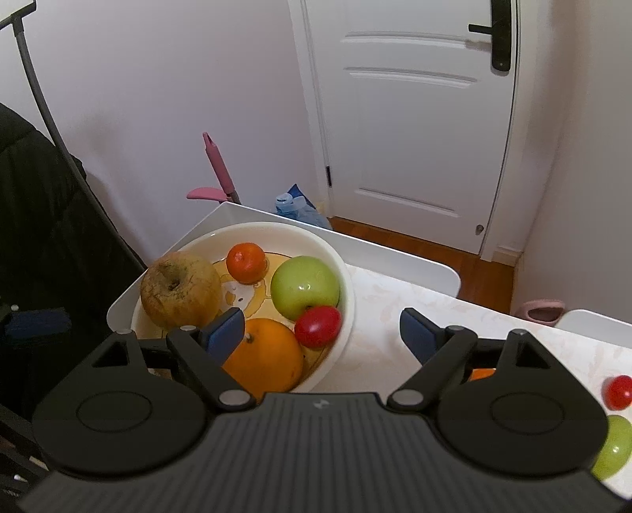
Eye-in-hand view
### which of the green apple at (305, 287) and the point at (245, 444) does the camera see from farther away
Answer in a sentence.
Of the two, the green apple at (305, 287) and the point at (245, 444), the farther is the green apple at (305, 287).

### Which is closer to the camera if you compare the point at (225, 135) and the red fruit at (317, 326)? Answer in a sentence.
Between the point at (225, 135) and the red fruit at (317, 326), the one that comes first in depth is the red fruit at (317, 326).

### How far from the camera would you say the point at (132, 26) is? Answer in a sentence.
The point at (132, 26) appears at a camera distance of 452 millimetres.

